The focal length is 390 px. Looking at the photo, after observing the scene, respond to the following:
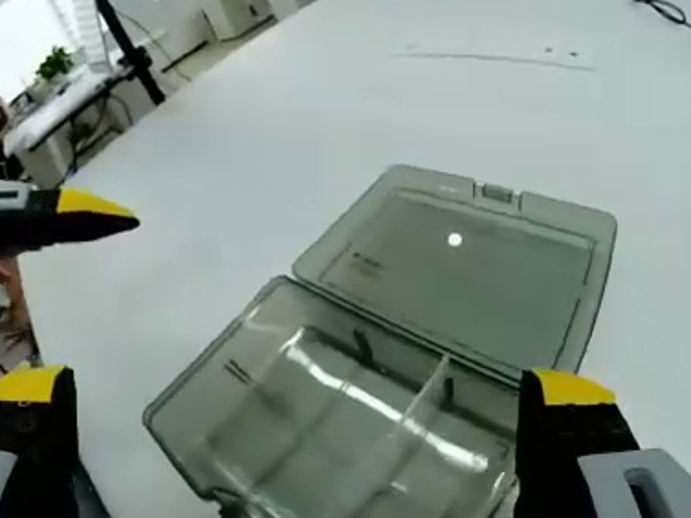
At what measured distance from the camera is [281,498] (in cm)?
17.3

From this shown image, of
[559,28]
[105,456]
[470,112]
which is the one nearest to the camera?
[105,456]

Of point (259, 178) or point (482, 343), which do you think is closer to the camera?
point (482, 343)

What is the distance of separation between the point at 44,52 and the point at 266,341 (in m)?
4.82

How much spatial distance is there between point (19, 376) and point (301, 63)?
60.8 centimetres

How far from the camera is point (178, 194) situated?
1.324 ft

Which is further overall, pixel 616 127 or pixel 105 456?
pixel 616 127

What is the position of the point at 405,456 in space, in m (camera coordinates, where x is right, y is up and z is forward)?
(0.032, -0.099, 0.174)

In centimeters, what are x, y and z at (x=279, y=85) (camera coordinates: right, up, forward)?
(-9.5, 25.8, 52.9)

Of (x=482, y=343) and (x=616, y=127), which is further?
(x=616, y=127)

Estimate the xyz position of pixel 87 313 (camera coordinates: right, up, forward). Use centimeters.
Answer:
(-24.6, -6.2, 31.4)

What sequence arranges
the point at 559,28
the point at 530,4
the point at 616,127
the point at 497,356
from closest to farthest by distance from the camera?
the point at 497,356 → the point at 616,127 → the point at 559,28 → the point at 530,4

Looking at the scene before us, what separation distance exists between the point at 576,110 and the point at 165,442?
40.0cm

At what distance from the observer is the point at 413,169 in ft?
0.86

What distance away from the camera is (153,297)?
0.995 ft

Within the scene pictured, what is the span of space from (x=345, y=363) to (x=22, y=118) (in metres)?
3.24

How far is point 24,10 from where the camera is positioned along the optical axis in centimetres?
248.6

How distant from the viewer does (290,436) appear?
0.20 metres

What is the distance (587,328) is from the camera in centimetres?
15.2

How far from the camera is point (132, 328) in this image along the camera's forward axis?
0.28m

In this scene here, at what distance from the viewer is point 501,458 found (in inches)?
6.20

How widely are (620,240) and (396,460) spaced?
0.19 m

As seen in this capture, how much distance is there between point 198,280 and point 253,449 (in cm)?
15.5
